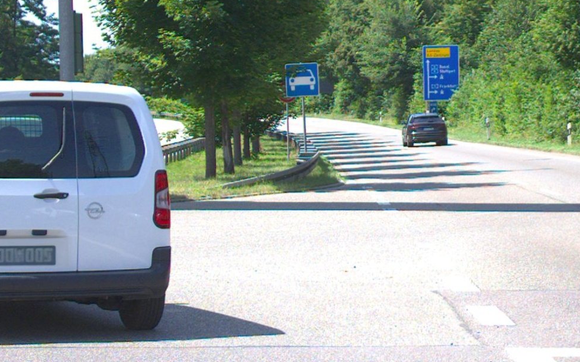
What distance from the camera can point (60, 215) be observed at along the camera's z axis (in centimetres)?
1360

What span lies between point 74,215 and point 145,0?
100 ft

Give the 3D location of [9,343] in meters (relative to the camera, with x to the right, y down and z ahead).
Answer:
(-1.92, 1.11, 13.97)

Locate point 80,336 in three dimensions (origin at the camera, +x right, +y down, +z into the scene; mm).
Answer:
(-1480, 1093, 14365)

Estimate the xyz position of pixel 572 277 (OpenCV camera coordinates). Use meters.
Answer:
(2.76, 0.94, 19.80)

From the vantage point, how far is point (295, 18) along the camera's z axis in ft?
148

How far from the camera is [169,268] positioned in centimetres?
1391

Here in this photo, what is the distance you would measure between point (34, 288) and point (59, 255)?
29cm

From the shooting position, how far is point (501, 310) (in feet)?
54.2

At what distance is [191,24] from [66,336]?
30510mm

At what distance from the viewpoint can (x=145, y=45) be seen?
46216mm

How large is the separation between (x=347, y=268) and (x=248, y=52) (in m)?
24.3

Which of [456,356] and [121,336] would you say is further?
[121,336]

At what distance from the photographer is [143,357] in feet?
43.2

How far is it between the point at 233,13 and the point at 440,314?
27264mm

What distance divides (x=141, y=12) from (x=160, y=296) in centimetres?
3153

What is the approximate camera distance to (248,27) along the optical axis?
4423 cm

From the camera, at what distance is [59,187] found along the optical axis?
44.7 ft

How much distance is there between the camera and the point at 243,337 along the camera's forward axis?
14.4 meters
